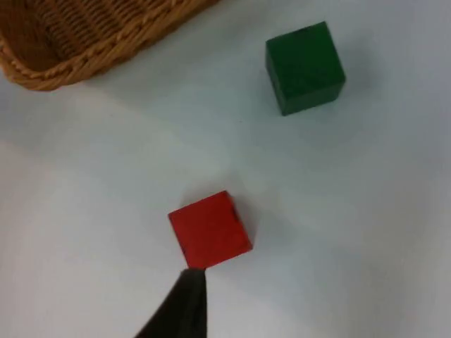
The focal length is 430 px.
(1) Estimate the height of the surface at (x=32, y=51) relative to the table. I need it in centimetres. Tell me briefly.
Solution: The surface at (x=32, y=51) is 4.3 cm above the table.
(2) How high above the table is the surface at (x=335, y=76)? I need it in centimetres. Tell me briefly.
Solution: Measured up from the table, the surface at (x=335, y=76) is at 5.0 cm.
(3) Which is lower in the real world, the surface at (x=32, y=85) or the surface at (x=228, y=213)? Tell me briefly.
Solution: The one that's lower is the surface at (x=228, y=213).
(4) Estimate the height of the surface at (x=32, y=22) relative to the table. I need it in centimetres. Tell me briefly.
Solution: Relative to the table, the height of the surface at (x=32, y=22) is 1.9 cm.
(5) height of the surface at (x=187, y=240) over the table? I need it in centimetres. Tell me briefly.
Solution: The surface at (x=187, y=240) is 4.5 cm above the table.
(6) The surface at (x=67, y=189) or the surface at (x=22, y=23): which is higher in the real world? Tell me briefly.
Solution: Of the surface at (x=67, y=189) and the surface at (x=22, y=23), the surface at (x=22, y=23) is higher.
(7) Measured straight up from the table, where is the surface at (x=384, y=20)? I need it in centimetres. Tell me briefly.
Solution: Relative to the table, the height of the surface at (x=384, y=20) is 0.0 cm.
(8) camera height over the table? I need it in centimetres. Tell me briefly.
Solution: The lens's height over the table is 36.3 cm.
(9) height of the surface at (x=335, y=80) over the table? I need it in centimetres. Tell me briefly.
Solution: Measured up from the table, the surface at (x=335, y=80) is at 5.0 cm.
